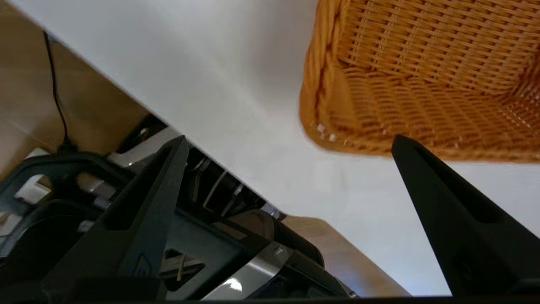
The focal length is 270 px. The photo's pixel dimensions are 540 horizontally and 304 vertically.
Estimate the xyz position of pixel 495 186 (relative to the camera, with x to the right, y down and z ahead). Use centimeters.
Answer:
(31.2, 4.3, 38.1)

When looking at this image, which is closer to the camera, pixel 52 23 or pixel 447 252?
pixel 447 252

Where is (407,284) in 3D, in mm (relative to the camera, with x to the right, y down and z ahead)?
(230, 223, 467)

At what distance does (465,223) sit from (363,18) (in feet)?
0.61

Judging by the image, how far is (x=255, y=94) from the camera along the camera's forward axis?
22.7cm

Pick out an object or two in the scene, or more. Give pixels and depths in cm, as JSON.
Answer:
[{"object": "tabletop", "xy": [202, 84], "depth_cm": 21.3}, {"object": "basket", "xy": [421, 76], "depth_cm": 24.7}]

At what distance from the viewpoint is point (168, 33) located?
189 millimetres

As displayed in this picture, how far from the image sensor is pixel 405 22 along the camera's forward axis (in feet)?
0.72

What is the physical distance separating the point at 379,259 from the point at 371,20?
0.34 meters

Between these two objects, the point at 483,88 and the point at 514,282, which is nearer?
the point at 514,282

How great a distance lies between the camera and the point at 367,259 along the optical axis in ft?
1.30

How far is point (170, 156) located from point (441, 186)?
0.10m

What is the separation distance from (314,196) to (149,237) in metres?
0.24

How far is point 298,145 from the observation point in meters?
0.26

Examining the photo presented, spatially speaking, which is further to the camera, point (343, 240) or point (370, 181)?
point (343, 240)

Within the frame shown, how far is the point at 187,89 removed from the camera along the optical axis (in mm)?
212

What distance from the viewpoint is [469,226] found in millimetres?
76

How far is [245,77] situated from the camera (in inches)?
8.59
